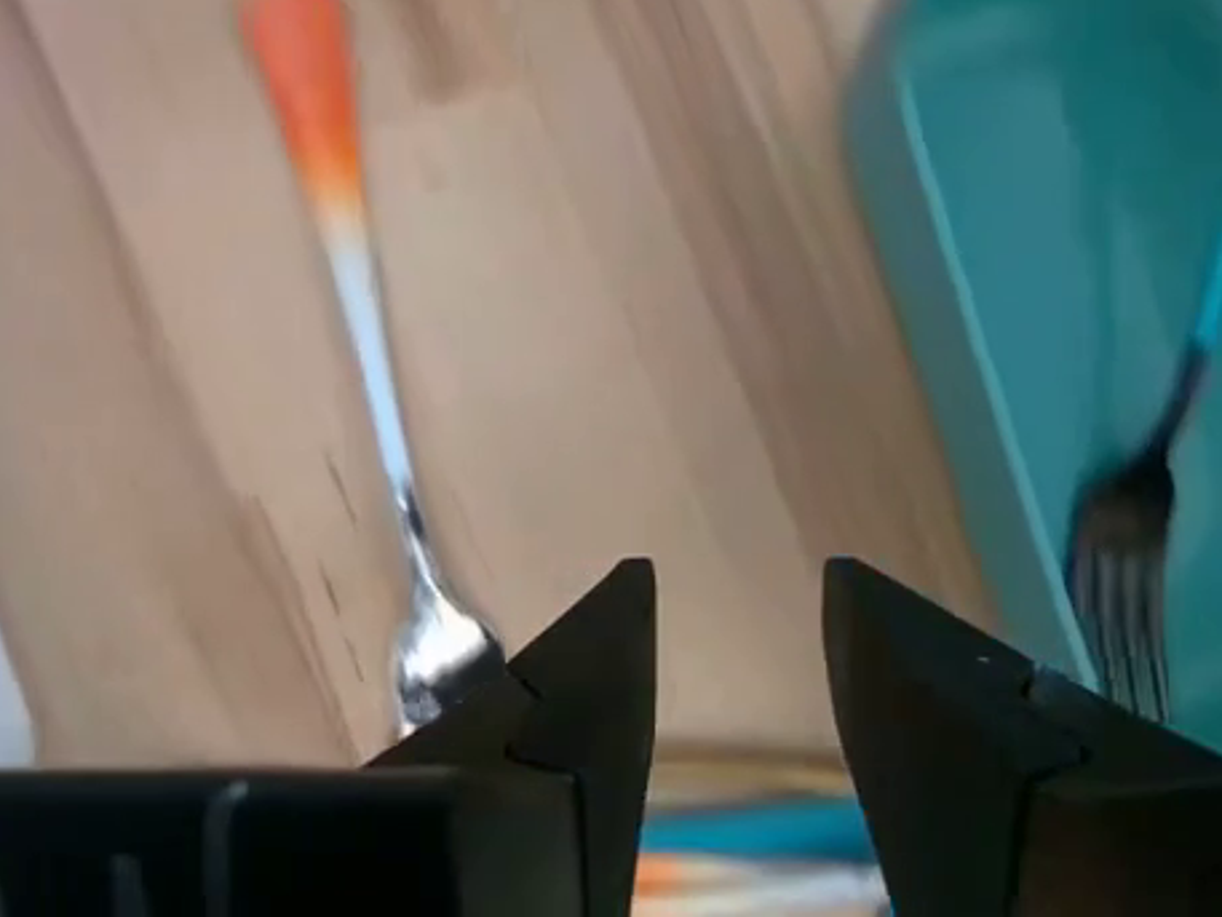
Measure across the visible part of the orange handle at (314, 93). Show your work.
True size ≈ 1.7 cm
Endpoints: (271, 101), (350, 88)
Size in the image = sqrt((350 - 271)^2 + (101 - 88)^2) = 80 px
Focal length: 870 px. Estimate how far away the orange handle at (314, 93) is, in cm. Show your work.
Distance from the camera = focal length * true size / size in the image = 870 * 1.7 / 80 = 18.5 cm
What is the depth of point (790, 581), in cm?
20.1
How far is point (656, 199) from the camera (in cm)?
19.9
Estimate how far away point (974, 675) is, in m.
0.074
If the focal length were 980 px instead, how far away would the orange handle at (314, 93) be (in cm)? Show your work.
Distance from the camera = focal length * true size / size in the image = 980 * 1.7 / 80 = 20.8 cm
